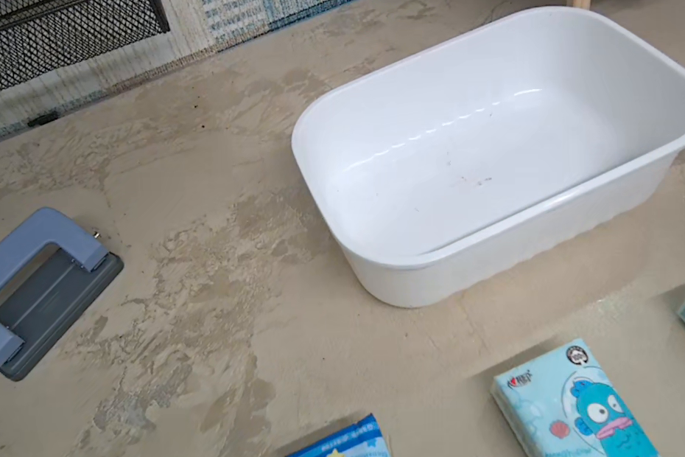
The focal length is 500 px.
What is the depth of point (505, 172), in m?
0.362
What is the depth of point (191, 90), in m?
0.502
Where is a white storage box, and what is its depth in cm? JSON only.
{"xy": [440, 279], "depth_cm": 28.4}
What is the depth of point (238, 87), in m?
0.490
